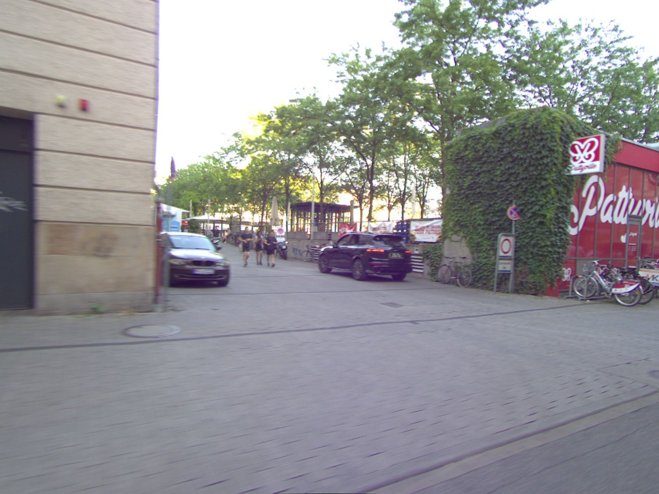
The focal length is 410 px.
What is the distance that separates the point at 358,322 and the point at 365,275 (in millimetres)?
8471

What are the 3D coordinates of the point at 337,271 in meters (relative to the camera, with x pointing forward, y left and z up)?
(16.84, -0.32, -1.00)

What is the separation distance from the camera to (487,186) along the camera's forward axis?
528 inches

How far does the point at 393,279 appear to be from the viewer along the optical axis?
14.4 m

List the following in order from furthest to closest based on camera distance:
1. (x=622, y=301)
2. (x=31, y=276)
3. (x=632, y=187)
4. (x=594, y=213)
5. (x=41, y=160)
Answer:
(x=632, y=187)
(x=594, y=213)
(x=622, y=301)
(x=31, y=276)
(x=41, y=160)

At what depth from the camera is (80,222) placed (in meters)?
6.74

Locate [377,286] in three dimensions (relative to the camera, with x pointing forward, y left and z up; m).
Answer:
(12.63, -1.50, -1.18)

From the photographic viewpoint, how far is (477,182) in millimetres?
13671

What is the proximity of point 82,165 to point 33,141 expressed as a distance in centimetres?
71

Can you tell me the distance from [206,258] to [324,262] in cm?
693

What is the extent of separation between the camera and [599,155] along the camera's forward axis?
1331 centimetres

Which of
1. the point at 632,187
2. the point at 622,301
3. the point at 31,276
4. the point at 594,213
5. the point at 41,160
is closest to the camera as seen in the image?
the point at 41,160

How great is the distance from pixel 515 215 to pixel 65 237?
11.6 m

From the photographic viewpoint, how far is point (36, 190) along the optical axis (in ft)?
21.0

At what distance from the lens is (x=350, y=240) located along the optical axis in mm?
15402

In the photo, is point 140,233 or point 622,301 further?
point 622,301

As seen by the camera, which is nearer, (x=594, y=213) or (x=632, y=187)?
(x=594, y=213)

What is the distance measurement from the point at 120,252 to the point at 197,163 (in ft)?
195

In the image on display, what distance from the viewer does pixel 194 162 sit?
206ft

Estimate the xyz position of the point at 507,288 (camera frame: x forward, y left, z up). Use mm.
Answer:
(12484, -5508, -1231)

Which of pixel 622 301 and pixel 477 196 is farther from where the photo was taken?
pixel 477 196

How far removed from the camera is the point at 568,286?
11899mm

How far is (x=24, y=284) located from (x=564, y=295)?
1327cm
